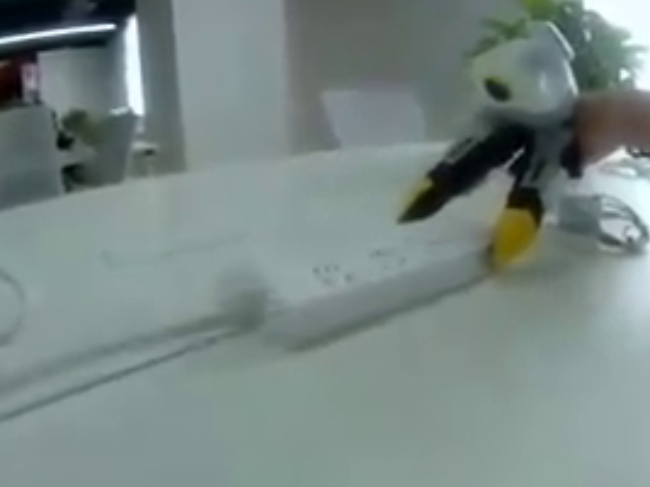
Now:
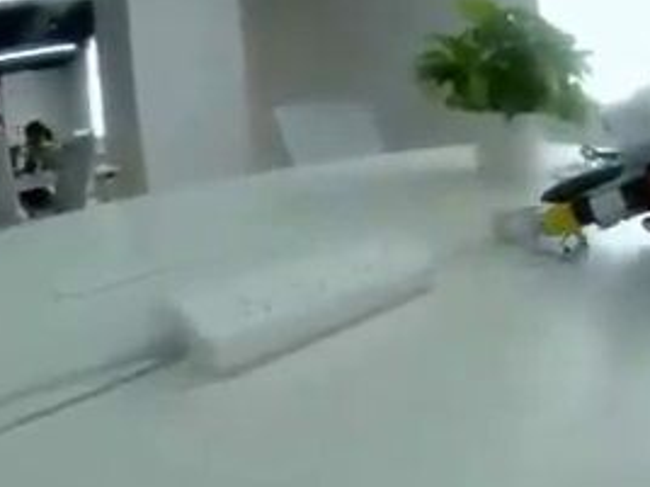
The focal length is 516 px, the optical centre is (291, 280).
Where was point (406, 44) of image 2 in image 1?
[454, 33]
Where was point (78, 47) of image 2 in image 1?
[118, 26]
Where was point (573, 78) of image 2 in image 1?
[625, 74]
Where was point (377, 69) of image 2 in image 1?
[420, 57]
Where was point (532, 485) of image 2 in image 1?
[621, 465]
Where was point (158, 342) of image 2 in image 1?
[228, 310]
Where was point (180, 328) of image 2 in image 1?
[252, 296]
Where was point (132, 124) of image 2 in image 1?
[172, 104]
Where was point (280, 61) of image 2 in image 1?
[322, 46]
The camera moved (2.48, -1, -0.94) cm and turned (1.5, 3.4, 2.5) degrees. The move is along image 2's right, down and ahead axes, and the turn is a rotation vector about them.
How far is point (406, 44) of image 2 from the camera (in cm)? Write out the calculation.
Same point in image 1: (454, 33)
Lens distortion: too large to triangulate
Depth ≈ 253.3 cm
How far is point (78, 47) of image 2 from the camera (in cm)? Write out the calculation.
Same point in image 1: (118, 26)
Lens distortion: too large to triangulate
Depth ≈ 375.5 cm
